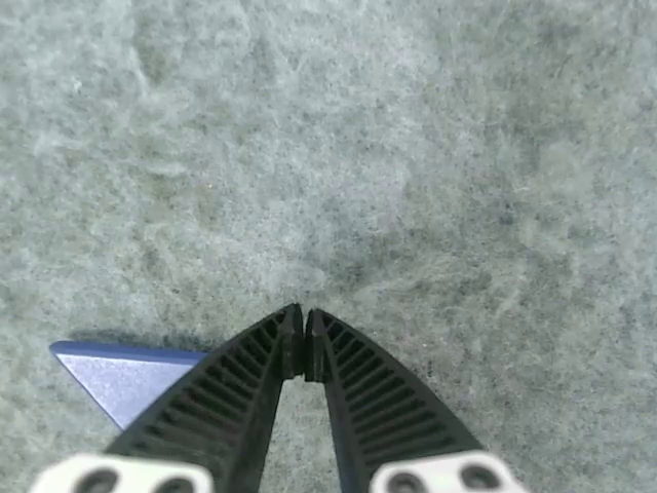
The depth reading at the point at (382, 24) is fourteen centimetres.
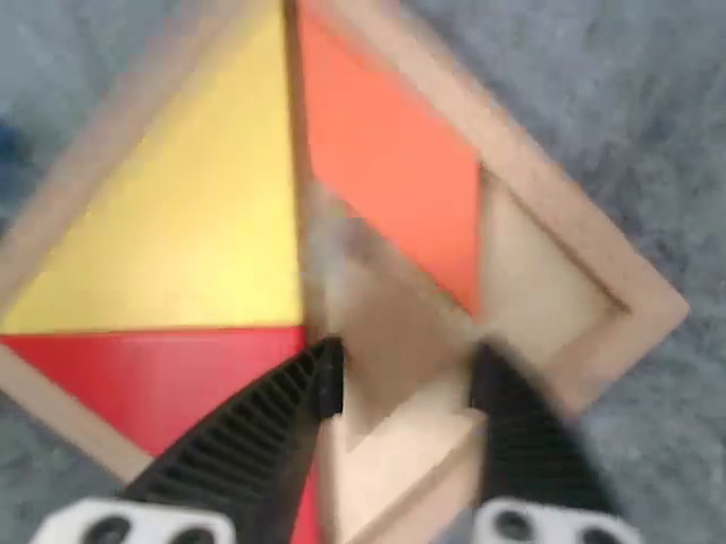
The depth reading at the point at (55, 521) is seven centimetres.
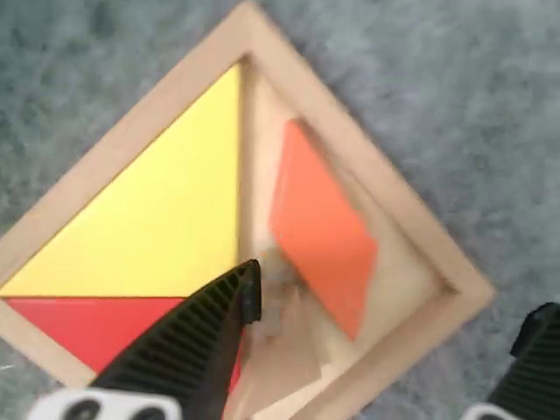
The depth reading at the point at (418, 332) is fourteen centimetres.
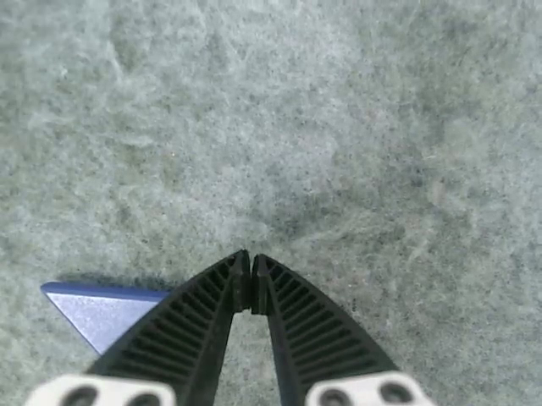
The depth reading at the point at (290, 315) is ten centimetres.
